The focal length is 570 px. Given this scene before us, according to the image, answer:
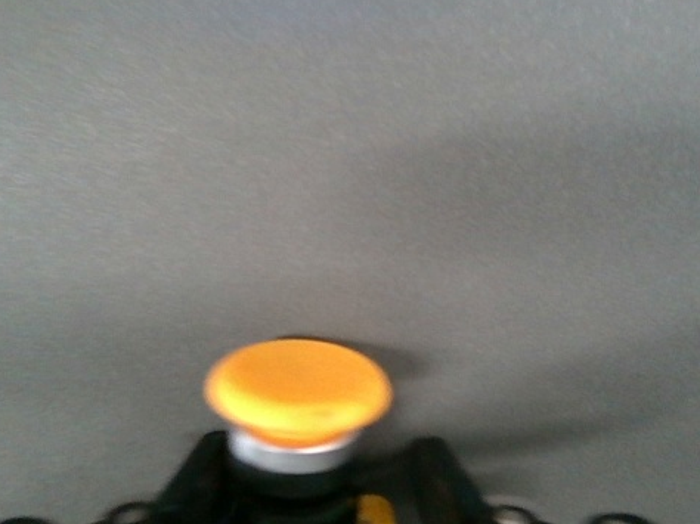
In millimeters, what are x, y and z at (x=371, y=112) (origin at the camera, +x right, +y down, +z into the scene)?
(5, -35, 134)

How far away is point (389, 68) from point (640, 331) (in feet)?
0.292

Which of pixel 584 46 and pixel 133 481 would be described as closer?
pixel 584 46

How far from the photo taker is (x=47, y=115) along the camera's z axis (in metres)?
0.138

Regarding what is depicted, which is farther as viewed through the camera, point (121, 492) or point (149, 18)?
point (121, 492)

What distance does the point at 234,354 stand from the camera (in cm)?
13.4

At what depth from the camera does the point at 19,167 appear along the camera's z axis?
5.53 inches

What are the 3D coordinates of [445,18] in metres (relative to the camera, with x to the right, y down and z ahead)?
(0.022, -0.055, 0.130)

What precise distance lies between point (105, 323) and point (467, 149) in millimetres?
101

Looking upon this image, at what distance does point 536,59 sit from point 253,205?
7.4 cm

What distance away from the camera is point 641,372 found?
0.143 m

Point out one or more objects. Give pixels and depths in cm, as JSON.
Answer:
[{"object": "orange-capped button", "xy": [300, 397], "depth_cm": 11.9}]

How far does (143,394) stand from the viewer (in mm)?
150

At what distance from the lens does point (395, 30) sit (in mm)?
131

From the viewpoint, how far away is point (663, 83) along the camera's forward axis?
0.130 m

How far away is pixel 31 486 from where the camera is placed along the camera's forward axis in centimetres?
15.6

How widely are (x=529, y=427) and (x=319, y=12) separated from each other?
11.4 cm
